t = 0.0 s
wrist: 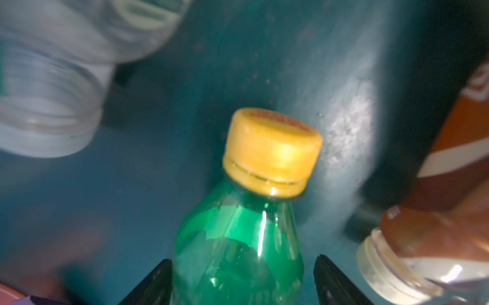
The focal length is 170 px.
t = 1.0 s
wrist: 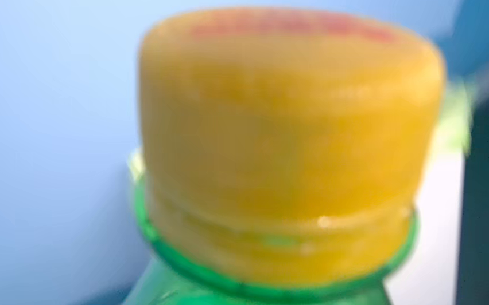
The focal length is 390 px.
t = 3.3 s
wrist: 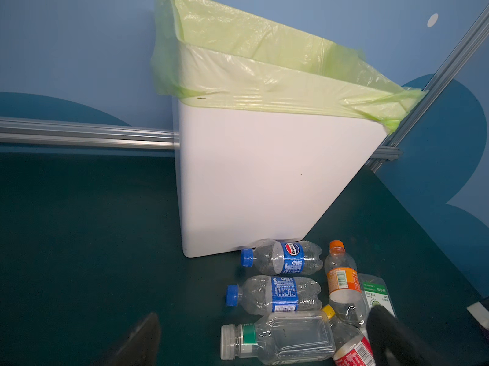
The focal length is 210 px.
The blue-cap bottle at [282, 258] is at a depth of 35.0 centimeters.
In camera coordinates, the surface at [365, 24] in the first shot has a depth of 6.5 centimeters.
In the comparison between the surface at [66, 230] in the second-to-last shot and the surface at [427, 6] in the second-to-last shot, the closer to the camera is the surface at [66, 230] in the second-to-last shot.
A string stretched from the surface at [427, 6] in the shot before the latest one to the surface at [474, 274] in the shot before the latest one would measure 39.3 centimeters.
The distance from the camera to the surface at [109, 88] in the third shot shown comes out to 41.9 centimeters.
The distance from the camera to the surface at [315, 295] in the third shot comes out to 31.5 centimeters.
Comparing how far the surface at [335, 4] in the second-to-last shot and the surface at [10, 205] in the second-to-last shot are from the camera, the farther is the surface at [335, 4] in the second-to-last shot.
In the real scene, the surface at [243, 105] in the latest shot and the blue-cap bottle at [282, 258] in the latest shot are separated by 25.8 centimeters, point to point.
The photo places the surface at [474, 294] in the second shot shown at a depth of 52.3 centimeters.
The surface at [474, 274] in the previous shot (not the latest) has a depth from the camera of 54.3 centimeters.
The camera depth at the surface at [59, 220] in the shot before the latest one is 50.8 centimeters.
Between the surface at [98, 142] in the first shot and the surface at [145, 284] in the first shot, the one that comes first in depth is the surface at [145, 284] in the first shot.
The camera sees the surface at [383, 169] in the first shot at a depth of 8.9 centimeters.
